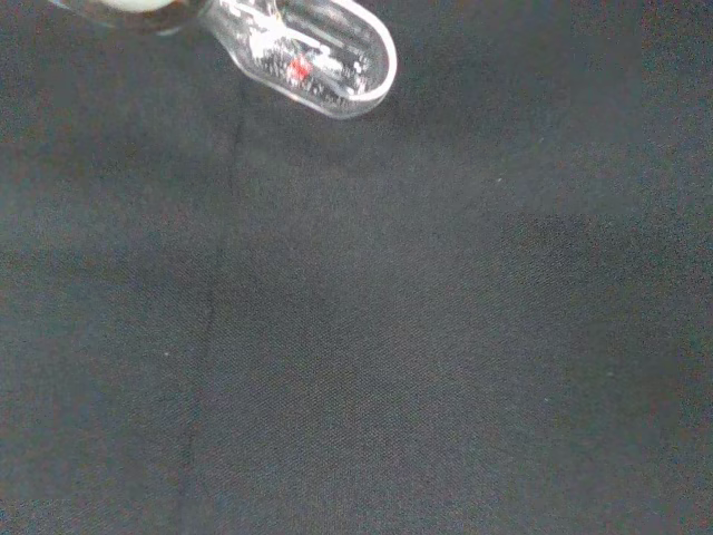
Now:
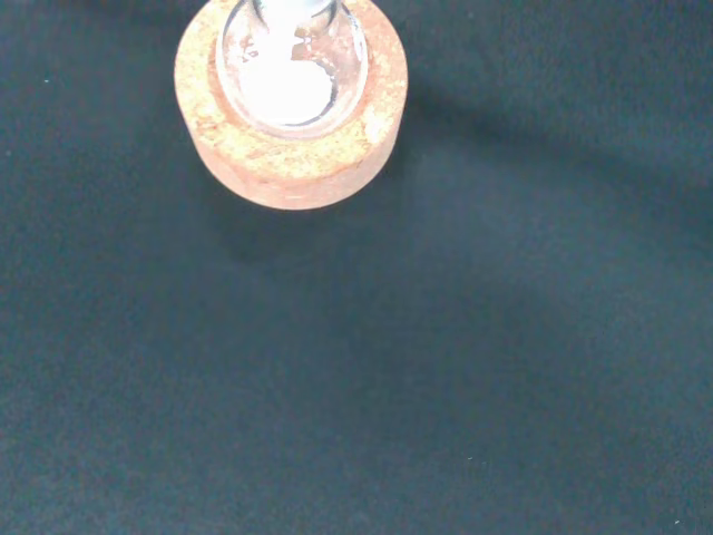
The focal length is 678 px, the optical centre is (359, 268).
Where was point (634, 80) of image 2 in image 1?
[16, 150]
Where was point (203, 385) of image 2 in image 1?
out of view
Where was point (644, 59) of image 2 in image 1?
[31, 122]
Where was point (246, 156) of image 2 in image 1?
out of view
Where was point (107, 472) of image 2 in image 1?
out of view
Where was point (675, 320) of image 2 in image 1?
[64, 454]
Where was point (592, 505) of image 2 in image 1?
out of view
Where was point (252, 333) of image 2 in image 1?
out of view
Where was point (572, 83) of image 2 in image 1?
out of view
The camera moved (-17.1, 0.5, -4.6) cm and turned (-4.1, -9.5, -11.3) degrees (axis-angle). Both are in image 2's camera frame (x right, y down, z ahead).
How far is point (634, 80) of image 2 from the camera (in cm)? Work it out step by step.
Same point in image 1: (16, 150)
Lens distortion: small
Corrected for the turn = (16, 150) rotated by (4.1, 9.5, 11.3) degrees = (174, 57)
Disparity in x = 174 - 634 = -460 px
Pixels from centre = 174 - 359 = -185 px
Depth = (focal length × move right - pixels from centre × move ahead) / disparity = (678 × (-17.1) - (-185) × (-4.6)) / (-460) = (-11593.8 - 851) / (-460) = -12444.8 / (-460) = 27.1 cm
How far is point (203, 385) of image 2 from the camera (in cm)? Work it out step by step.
Same point in image 1: out of view, so can't triangulate
Estimated depth ≈ 23.0 cm
